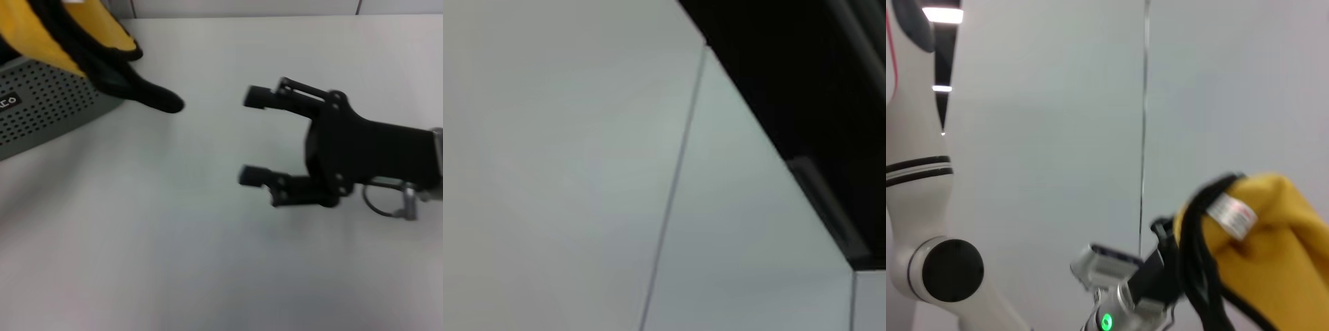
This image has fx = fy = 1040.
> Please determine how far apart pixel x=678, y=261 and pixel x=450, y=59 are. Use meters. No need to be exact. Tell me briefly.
That's roughly 0.30 m.
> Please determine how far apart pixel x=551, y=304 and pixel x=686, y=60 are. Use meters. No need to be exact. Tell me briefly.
That's roughly 0.33 m.
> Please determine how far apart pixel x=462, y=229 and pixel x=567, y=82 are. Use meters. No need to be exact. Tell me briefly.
That's roughly 0.18 m.
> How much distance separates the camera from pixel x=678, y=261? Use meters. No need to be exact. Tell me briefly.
0.88 m or so.
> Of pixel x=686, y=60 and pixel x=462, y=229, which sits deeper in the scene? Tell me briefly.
Pixel x=686, y=60, it's more distant.
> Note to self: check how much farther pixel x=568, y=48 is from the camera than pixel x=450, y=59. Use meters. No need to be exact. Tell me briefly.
Depth difference is 0.12 m.
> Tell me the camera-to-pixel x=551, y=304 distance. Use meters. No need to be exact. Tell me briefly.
Maybe 0.71 m.
